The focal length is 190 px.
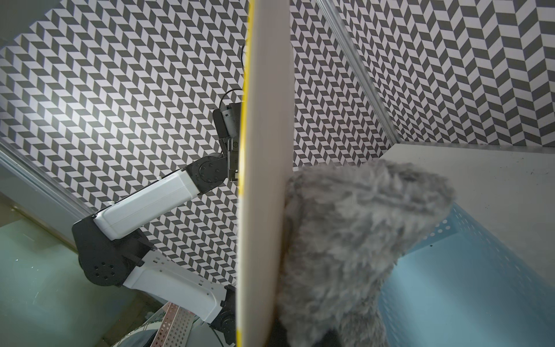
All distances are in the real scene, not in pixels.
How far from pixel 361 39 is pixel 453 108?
32.0cm

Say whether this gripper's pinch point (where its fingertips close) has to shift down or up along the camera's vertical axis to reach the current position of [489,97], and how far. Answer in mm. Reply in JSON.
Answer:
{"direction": "up", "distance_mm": 211}

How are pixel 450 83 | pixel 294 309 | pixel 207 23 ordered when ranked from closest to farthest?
1. pixel 294 309
2. pixel 450 83
3. pixel 207 23

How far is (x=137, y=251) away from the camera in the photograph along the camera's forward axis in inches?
15.78

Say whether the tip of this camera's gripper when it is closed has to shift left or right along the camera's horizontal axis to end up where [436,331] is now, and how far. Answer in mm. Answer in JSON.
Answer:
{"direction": "right", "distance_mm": 222}

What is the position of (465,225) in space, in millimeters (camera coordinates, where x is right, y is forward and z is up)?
(318, 344, -77)

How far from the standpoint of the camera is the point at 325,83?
672 millimetres

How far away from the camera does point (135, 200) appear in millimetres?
374

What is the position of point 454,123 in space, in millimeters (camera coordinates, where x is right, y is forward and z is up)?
(442, 510, 135)

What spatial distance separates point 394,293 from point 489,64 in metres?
0.450

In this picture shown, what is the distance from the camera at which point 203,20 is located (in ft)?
1.793

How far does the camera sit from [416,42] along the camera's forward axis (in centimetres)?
46.7

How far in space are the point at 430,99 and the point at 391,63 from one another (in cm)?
14.6

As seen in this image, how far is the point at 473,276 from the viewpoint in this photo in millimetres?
304

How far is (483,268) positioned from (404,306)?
5.19 inches

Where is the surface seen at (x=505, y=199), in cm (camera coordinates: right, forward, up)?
(41.0, 36.3, -3.6)

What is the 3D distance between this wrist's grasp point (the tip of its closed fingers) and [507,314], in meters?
0.352

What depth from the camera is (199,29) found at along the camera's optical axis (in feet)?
1.807

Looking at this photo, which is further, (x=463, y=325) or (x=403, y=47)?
(x=403, y=47)

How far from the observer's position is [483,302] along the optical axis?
0.277m

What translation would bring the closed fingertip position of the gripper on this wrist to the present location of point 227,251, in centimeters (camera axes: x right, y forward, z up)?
(-21.8, 62.2, -20.0)

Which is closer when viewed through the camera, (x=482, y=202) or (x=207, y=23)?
(x=482, y=202)

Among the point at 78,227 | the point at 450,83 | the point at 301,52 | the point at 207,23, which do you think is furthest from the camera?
the point at 301,52

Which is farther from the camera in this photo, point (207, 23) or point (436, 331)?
point (207, 23)

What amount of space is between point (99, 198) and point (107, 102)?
27.7 centimetres

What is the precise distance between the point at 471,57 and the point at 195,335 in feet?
3.303

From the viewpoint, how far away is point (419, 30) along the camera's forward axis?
441mm
